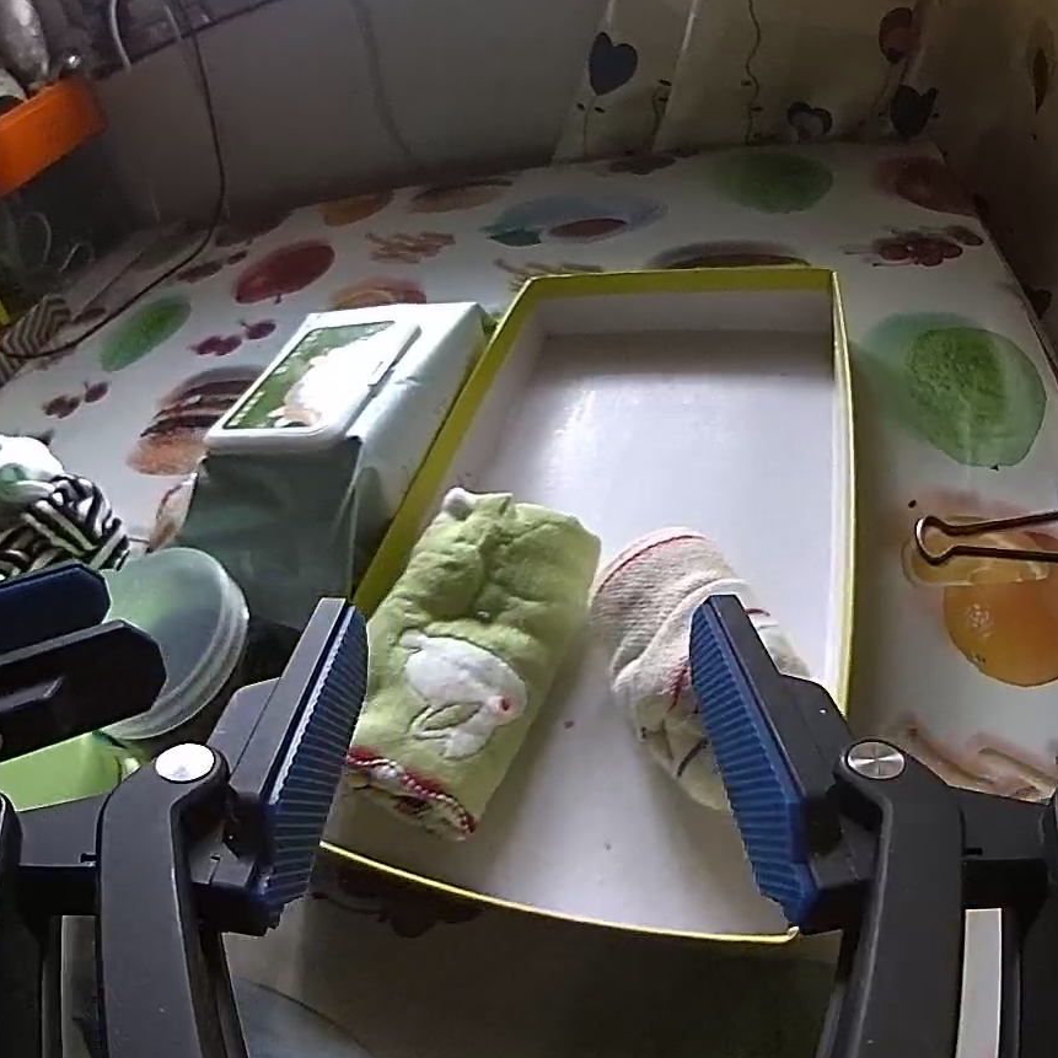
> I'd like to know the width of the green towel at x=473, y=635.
57 millimeters.
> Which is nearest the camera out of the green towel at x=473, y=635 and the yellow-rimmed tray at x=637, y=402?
The green towel.
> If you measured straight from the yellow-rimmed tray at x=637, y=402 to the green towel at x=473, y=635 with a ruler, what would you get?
148 millimeters.
